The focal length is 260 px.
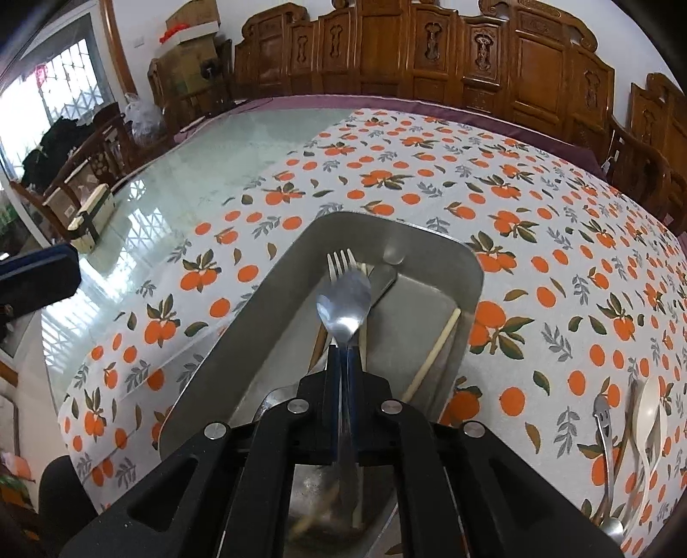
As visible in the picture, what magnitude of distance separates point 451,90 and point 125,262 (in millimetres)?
1223

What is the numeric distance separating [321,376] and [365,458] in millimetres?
40

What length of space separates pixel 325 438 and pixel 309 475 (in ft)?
0.315

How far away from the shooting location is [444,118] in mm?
733

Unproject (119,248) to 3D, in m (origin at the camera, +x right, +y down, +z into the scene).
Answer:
(-0.376, -0.070, 0.326)

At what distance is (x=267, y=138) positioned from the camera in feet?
1.524

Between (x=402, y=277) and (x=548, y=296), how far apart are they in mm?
139

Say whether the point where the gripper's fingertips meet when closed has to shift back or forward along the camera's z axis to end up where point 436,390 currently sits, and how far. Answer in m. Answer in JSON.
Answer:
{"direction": "forward", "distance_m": 0.027}

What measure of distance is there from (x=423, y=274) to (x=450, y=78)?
1111 mm

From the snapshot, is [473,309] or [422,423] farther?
[473,309]

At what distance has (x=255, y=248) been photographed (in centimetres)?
25.8

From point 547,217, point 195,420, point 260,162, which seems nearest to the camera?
point 195,420

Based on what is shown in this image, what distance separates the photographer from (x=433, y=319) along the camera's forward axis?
186 millimetres

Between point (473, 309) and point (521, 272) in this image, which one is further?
point (521, 272)

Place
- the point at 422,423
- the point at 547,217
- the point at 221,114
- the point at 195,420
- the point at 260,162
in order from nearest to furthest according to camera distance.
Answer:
the point at 422,423, the point at 195,420, the point at 547,217, the point at 260,162, the point at 221,114

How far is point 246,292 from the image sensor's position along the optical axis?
225mm

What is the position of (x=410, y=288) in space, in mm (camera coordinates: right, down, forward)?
(54, -1, 203)

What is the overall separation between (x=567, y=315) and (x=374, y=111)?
1.731ft

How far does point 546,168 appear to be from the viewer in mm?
313

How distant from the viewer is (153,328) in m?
0.214

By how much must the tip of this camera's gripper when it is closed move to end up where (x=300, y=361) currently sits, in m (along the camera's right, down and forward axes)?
(-0.030, 0.014, 0.051)

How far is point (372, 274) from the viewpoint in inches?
8.27

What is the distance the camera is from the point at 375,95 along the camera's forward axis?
988 millimetres

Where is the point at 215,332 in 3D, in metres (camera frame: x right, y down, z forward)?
(-0.107, 0.036, 0.203)

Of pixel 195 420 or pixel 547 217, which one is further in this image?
pixel 547 217

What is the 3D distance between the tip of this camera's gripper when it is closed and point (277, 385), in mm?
69

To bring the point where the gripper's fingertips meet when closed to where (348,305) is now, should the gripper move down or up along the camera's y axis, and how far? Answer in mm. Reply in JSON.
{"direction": "up", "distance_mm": 28}
